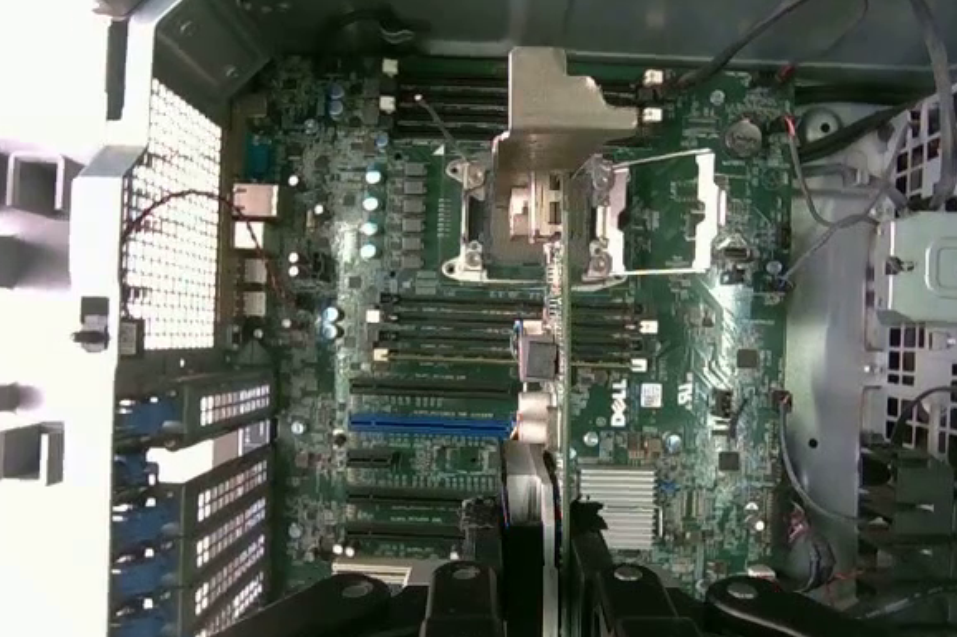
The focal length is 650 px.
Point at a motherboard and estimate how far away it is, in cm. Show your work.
Position in the image: (409, 331)
Edge pixels: (255, 325), (783, 325)
Apparent size = 783 − 255 = 528 px
Actual size ≈ 29.5 cm
Depth = focal length × actual size ÷ apparent size = 650 × 29.5 ÷ 528 = 36.3 cm
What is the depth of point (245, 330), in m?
0.355
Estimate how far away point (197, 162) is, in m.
0.305
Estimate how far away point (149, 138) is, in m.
0.258
